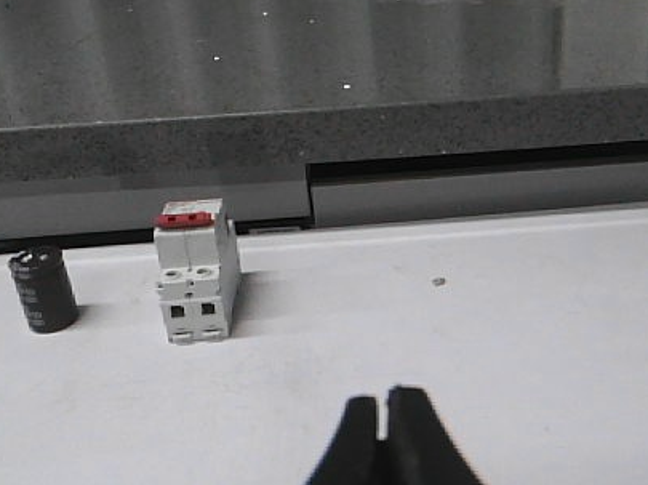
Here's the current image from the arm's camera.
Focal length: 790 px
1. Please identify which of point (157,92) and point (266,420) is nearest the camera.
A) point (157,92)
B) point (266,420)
B
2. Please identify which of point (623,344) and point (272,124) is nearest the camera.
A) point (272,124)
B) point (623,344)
B
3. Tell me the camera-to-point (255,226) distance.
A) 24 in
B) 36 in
A
